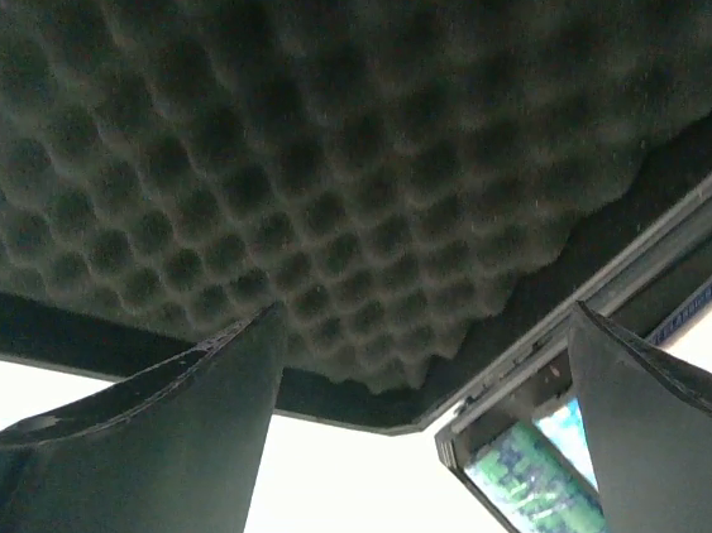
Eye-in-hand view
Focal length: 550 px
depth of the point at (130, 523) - 8 cm
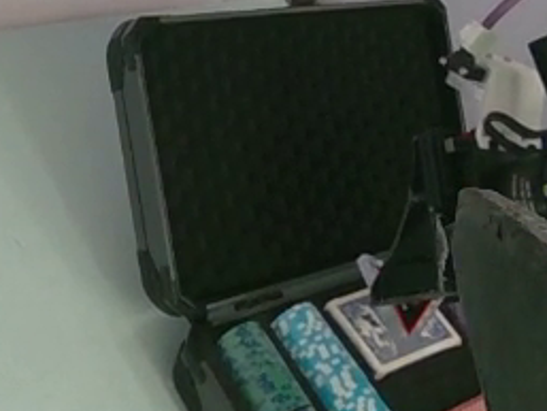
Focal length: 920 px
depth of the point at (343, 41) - 74 cm
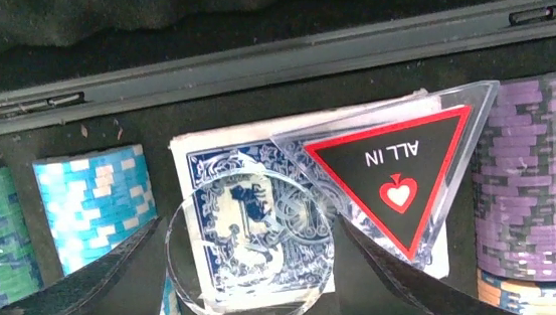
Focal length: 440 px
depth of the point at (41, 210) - 16 cm
